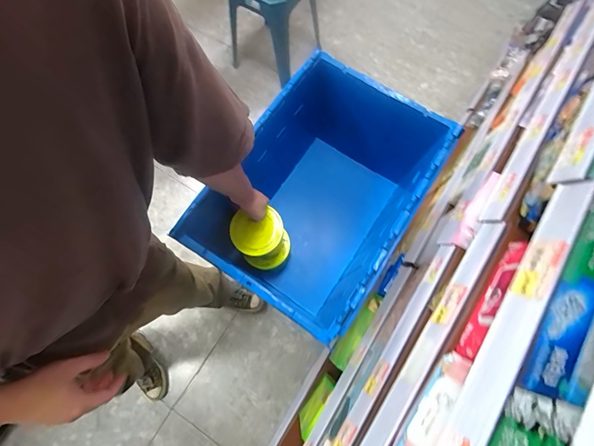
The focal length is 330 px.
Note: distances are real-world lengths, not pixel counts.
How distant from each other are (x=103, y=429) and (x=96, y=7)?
1.71 metres

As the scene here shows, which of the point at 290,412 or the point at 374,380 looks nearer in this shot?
the point at 374,380

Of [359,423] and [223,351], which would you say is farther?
[223,351]

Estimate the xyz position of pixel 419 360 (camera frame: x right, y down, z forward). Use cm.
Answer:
(18.9, 21.2, 50.5)

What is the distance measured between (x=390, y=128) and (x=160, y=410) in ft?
4.76

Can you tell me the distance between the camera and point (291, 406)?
1365mm

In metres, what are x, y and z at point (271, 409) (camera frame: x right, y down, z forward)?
(-0.108, 0.784, 1.382)

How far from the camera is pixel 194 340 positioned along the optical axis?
4.888 feet

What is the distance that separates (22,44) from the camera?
0.21 meters

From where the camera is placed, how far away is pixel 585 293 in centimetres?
30.3

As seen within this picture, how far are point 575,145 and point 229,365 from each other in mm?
1424

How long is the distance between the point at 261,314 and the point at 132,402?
0.66m

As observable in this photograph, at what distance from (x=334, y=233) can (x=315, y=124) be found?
1.203ft

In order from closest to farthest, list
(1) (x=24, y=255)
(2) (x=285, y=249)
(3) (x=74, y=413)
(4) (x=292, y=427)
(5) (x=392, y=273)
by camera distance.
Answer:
1. (1) (x=24, y=255)
2. (3) (x=74, y=413)
3. (2) (x=285, y=249)
4. (5) (x=392, y=273)
5. (4) (x=292, y=427)

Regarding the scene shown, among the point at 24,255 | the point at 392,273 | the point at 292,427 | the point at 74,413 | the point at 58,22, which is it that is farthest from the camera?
the point at 292,427

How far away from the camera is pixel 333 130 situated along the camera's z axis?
97.9 cm

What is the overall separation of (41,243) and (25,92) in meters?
0.14

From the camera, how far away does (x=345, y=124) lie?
951 millimetres

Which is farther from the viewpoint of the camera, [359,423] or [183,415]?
[183,415]

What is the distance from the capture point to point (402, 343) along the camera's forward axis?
68.4 centimetres

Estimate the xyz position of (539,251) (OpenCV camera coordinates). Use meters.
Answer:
(0.278, 0.032, 0.376)

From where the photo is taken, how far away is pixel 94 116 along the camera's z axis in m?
0.27

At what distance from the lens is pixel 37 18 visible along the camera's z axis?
212 mm
